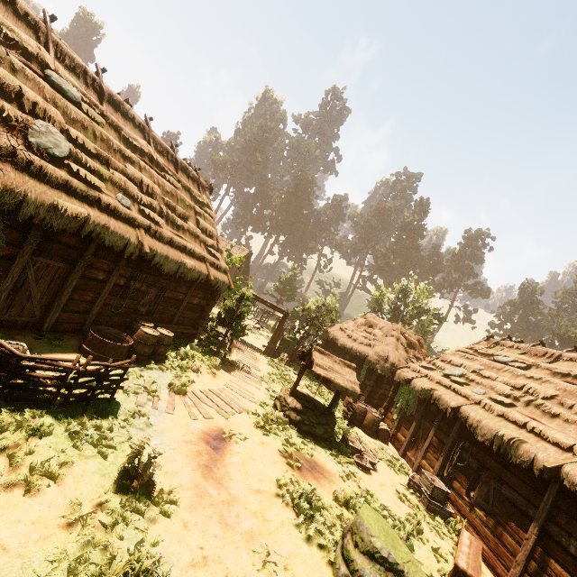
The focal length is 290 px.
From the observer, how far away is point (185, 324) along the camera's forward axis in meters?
14.0

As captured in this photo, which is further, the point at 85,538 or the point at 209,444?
the point at 209,444

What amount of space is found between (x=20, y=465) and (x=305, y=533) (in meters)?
5.01

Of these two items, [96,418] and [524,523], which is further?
[524,523]

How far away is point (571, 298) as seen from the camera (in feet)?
176

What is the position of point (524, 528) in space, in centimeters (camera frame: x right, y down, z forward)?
(637, 649, 780)

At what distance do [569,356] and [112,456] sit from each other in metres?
16.9

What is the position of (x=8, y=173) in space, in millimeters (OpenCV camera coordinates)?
(-5833, -2395, 6012)

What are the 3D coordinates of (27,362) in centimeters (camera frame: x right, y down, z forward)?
(-535, 152, 591)

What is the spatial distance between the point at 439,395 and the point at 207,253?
12.5 m

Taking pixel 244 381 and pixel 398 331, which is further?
pixel 398 331

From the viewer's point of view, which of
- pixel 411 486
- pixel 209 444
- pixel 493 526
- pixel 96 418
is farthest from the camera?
pixel 411 486

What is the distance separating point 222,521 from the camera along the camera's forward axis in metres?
5.24

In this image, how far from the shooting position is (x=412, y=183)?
2938 inches

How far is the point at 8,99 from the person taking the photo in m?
6.63

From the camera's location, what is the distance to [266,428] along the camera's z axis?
9.14 metres

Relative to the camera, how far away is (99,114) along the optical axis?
31.2 ft

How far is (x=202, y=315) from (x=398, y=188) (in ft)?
236

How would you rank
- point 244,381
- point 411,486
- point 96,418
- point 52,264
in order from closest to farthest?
point 96,418 → point 52,264 → point 411,486 → point 244,381

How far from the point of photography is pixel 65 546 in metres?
3.57

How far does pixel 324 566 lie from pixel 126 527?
11.7 feet

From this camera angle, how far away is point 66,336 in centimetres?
866

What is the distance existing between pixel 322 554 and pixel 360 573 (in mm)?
778
